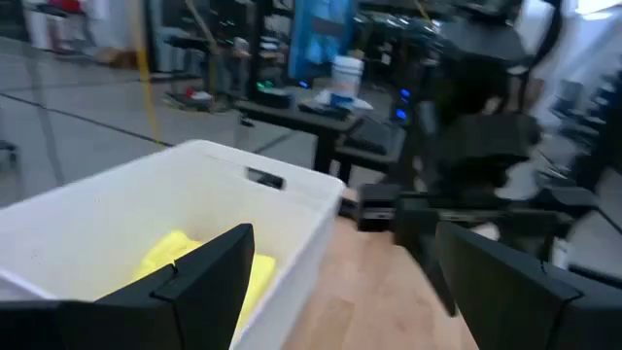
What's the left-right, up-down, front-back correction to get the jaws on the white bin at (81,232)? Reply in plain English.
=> Travel 0.315 metres left, 0.150 metres down and 0.260 metres forward.
